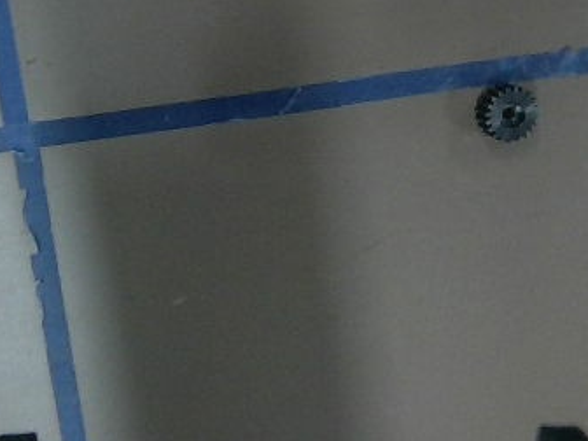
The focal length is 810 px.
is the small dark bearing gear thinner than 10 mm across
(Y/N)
N
